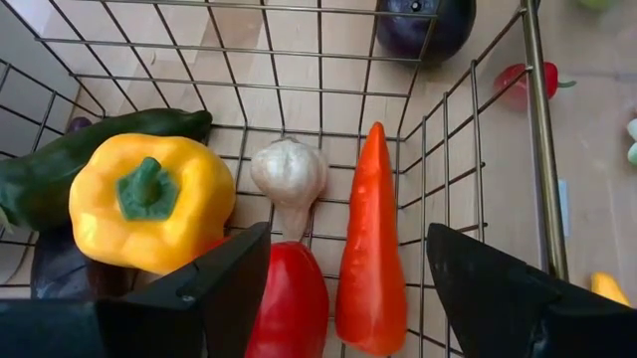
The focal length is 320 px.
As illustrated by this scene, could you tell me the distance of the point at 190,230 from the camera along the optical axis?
0.513 feet

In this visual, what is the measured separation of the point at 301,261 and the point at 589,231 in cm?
19.8

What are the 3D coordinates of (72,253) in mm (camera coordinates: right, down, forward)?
(-137, 39, 175)

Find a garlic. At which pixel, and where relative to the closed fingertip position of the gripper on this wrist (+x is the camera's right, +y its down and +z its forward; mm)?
(289,171), offset (-29, -26, 79)

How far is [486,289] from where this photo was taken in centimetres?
7.4

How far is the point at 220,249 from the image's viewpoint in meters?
0.08

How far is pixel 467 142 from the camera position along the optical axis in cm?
23.8

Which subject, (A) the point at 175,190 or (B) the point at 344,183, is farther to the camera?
(B) the point at 344,183

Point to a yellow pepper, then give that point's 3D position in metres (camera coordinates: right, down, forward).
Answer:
[149,199], at (-0.082, 0.008, 0.154)

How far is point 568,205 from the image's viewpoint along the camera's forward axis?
8.68 inches

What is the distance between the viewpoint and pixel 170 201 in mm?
157

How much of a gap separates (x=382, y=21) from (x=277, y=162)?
5.38 inches

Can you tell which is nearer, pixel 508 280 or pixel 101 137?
pixel 508 280

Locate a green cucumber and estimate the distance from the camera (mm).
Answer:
(58,166), 171 mm

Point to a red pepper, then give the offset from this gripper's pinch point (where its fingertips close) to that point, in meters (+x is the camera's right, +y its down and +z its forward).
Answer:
(294, 297), offset (-0.023, 0.034, 0.038)

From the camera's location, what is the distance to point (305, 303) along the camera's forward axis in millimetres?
149

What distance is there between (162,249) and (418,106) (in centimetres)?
20.1

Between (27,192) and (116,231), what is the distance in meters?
0.06

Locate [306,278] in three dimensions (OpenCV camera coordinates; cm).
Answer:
(-0.7, 4.6, 15.5)

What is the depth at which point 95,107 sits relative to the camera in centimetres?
26.2

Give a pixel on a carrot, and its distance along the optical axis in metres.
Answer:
(370, 248), 0.178 metres
